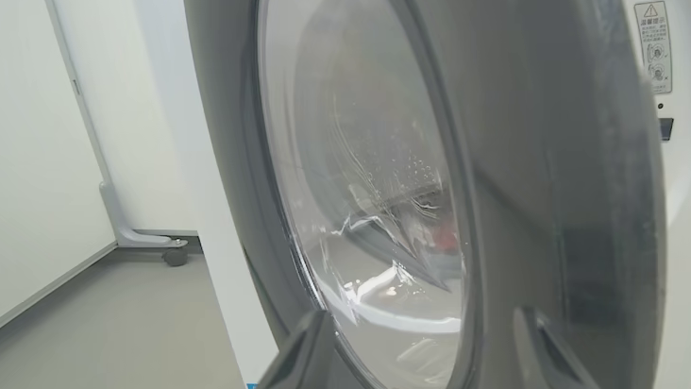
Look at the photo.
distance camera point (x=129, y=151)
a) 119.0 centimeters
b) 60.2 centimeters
a
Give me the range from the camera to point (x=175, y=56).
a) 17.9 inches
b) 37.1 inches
a
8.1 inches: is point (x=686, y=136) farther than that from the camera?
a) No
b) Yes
b
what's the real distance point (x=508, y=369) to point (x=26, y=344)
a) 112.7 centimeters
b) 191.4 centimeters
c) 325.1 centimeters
a
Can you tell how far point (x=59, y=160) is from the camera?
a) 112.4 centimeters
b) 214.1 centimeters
a
